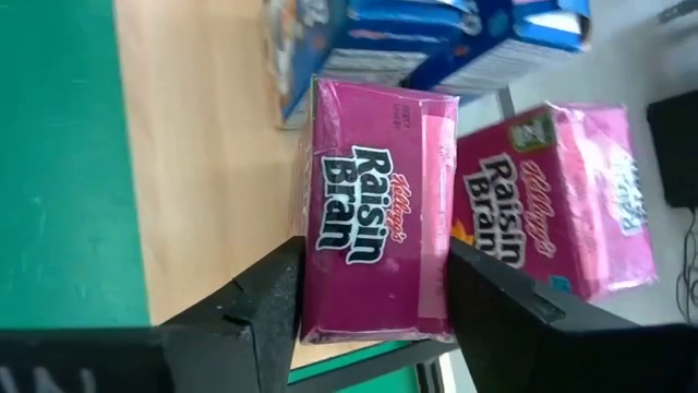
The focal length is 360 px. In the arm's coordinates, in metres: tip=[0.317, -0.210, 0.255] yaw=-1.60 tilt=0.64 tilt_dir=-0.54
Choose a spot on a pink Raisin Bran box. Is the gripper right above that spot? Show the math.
Pink Raisin Bran box: pixel (549, 209)
Where the gripper would land: (382, 255)
Gap right in the picture: about 0.063 m
Gap up in the picture: about 0.018 m
Picture right, in the arm's axes = (cos(yaw), sin(yaw)) = (cos(-1.60), sin(-1.60)) = (-0.029, -1.000)
Picture up, in the arm's axes = (-sin(yaw), cos(yaw)) = (1.000, -0.029)
Move = gap right * picture right + gap up * picture up = 0.063 * (-0.029, -1.000) + 0.018 * (1.000, -0.029) = (0.016, -0.064) m
New position = tip + move = (0.317, -0.210) + (0.016, -0.064) = (0.333, -0.274) m
Length of the move = sqrt(0.016^2 + (-0.064)^2) = 0.066 m
Lined up (within 0.02 m)? 0.066 >= 0.02, so no
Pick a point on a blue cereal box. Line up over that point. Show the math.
Blue cereal box: pixel (352, 39)
Where the gripper would land: (382, 255)
Gap right in the picture: about -0.013 m
Gap up in the picture: about 0.067 m
Picture right, in the arm's axes = (cos(yaw), sin(yaw)) = (cos(-1.60), sin(-1.60)) = (-0.029, -1.000)
Picture up, in the arm's axes = (-sin(yaw), cos(yaw)) = (1.000, -0.029)
Move = gap right * picture right + gap up * picture up = -0.013 * (-0.029, -1.000) + 0.067 * (1.000, -0.029) = (0.067, 0.011) m
New position = tip + move = (0.317, -0.210) + (0.067, 0.011) = (0.384, -0.199) m
Length of the move = sqrt(0.067^2 + 0.011^2) = 0.068 m
Lined up before moving (within 0.02 m)? 0.068 >= 0.02, so no
